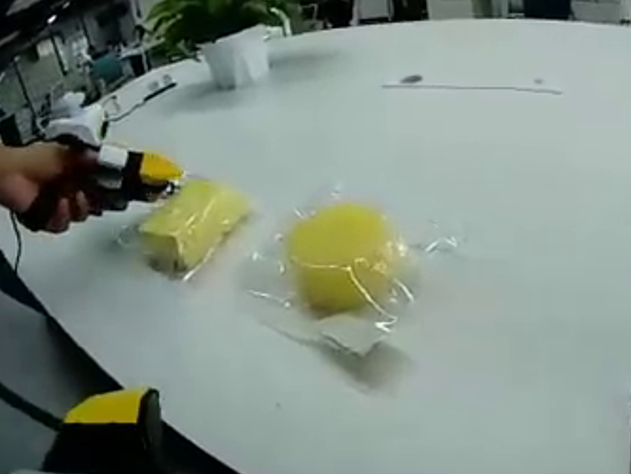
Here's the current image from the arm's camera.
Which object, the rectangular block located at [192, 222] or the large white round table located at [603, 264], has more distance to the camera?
The rectangular block.
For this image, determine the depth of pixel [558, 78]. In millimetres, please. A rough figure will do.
499 millimeters.
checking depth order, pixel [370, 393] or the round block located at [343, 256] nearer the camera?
Pixel [370, 393].
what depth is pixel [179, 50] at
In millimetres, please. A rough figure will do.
847 millimeters.
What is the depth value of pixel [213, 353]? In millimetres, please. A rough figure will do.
284 millimeters.
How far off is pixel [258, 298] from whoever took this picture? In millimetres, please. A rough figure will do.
315 millimeters.
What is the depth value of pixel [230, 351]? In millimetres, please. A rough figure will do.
281 millimeters.
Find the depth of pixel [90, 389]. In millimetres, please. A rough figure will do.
290 millimeters.
